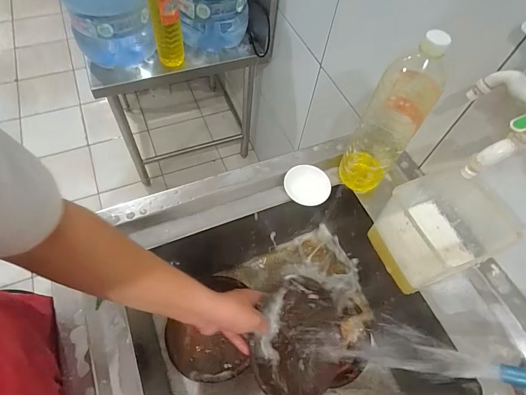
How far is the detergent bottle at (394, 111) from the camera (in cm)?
55.9
